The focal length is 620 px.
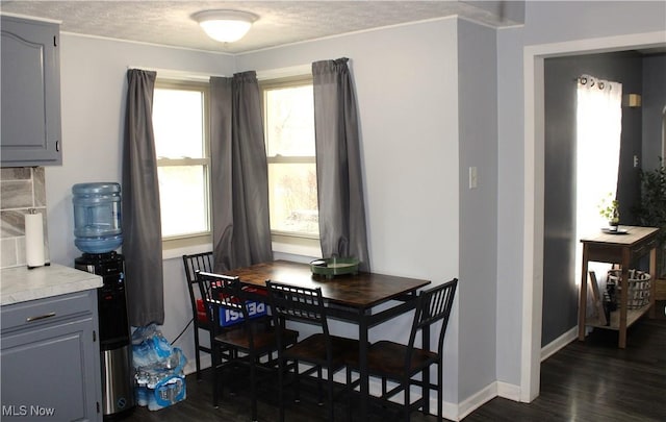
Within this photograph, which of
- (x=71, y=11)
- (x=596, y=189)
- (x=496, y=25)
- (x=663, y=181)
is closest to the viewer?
(x=71, y=11)

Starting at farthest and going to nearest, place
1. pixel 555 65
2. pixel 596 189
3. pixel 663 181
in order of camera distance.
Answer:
1. pixel 663 181
2. pixel 596 189
3. pixel 555 65

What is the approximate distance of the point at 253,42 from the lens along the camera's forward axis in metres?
4.21

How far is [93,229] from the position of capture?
3727 millimetres

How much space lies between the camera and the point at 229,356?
3.97 metres

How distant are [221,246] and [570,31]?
264cm

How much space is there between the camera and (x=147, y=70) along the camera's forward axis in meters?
4.09

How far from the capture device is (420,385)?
3.50 meters

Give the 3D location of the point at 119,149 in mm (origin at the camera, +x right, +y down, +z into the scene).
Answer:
(-1381, -396, 4023)

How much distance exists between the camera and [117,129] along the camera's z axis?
4004 mm

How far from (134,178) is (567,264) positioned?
336 cm

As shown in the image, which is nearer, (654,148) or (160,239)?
(160,239)

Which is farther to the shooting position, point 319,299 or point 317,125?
point 317,125

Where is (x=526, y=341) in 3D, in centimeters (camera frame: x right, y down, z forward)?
(121, 81, 390)

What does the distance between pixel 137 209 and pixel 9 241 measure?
75 cm

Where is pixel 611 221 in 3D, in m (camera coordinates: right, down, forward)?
(2.35, 0.09, 5.27)

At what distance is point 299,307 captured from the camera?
334cm

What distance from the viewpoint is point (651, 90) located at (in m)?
6.85

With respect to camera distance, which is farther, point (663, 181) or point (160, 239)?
point (663, 181)

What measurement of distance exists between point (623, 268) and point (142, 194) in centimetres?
364

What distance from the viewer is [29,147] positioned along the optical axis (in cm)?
333

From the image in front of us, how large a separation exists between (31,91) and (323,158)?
67.1 inches

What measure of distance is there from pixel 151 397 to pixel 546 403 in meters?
2.47
